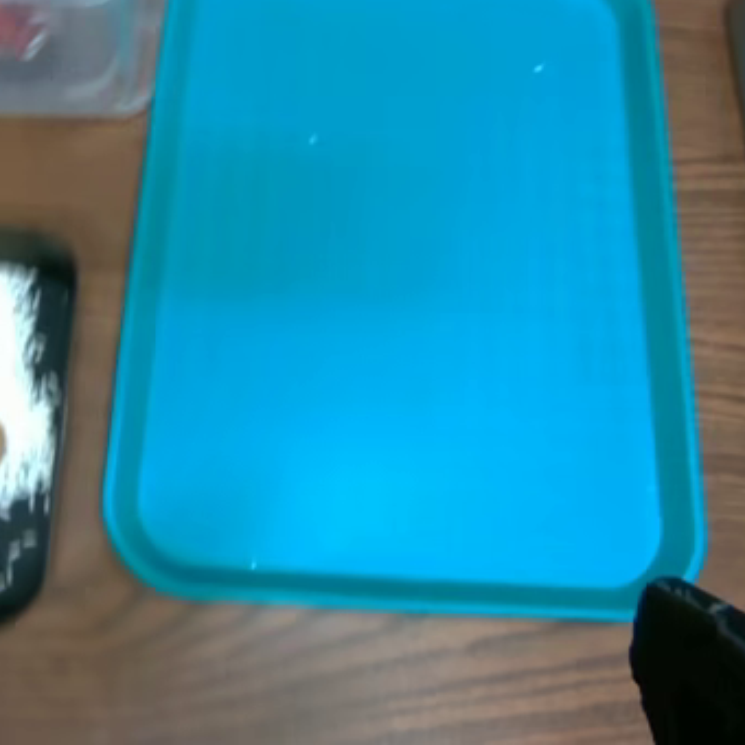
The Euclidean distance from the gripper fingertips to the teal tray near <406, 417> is 286 mm.
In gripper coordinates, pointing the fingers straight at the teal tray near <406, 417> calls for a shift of 57 mm right and 124 mm down.
